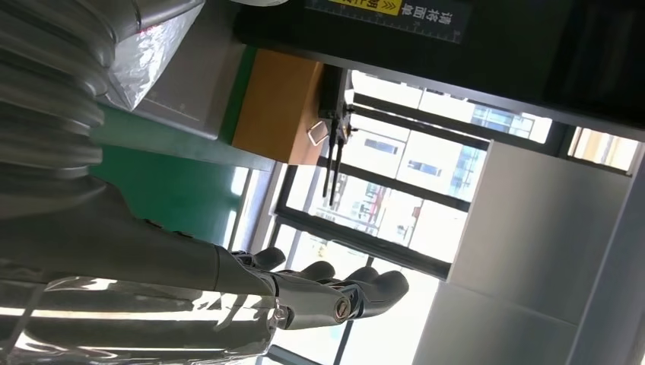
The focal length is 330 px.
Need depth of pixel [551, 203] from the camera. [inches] 97.1 in
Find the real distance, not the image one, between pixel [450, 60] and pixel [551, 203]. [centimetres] 262.7 cm
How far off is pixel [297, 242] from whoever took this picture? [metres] 3.088 m
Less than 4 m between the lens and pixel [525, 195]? Yes
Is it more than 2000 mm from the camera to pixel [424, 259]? Yes
